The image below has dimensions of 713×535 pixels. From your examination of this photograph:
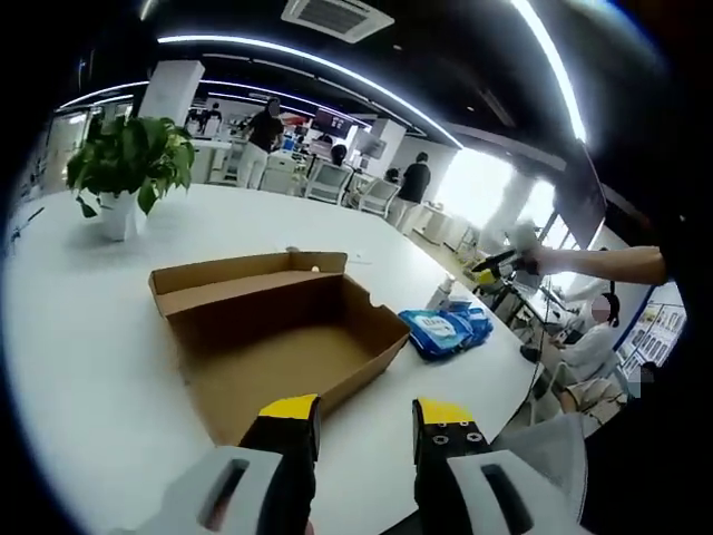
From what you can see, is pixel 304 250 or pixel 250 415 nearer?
pixel 250 415

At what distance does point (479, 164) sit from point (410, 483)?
533.9 centimetres

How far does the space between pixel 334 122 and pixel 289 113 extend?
345.8 centimetres

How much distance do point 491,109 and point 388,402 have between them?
4.36 metres

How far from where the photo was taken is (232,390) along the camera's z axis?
231 mm

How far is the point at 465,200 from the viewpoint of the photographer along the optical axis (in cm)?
442.6

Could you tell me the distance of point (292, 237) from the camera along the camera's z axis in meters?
0.65

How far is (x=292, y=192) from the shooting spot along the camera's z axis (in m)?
2.84

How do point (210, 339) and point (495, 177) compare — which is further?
point (495, 177)

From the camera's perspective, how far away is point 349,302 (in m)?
0.40

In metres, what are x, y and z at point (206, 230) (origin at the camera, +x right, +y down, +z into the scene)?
(-0.418, -0.152, 0.495)

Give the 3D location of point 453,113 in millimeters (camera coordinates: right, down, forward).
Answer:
(1718, -3463, 3438)

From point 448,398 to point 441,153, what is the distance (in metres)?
5.57

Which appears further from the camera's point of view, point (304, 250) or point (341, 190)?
point (341, 190)

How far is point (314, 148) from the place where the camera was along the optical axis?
2791 mm

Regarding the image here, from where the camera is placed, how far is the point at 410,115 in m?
4.03

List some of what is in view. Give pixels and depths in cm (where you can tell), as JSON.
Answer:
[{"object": "packs", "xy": [446, 329], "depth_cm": 48.2}, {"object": "white round table", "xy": [78, 334]}]

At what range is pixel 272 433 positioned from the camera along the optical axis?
2.68 inches
